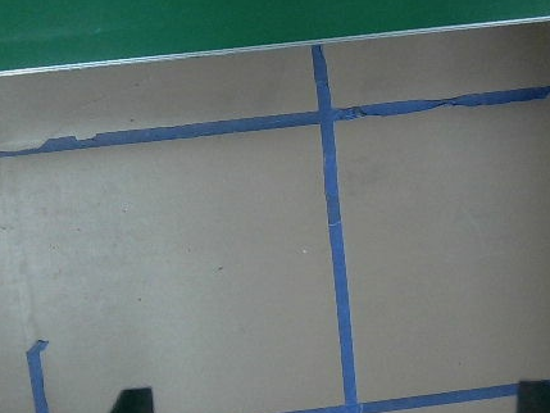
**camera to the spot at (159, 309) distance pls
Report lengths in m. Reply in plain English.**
From where the picture was taken, the spot at (159, 309) is about 0.48 meters away.

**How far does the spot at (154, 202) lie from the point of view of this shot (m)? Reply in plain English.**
From the lens, the spot at (154, 202) is about 0.46 meters away.

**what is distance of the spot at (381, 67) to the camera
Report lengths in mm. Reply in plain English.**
Looking through the camera, the spot at (381, 67) is about 454 millimeters away.

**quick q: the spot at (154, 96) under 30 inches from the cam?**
Yep

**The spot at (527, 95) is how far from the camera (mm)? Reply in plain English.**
In this image, the depth of the spot at (527, 95) is roughly 460 millimeters.

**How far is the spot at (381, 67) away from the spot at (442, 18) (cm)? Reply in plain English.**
Straight-line distance, the spot at (381, 67) to the spot at (442, 18): 8 centimeters.

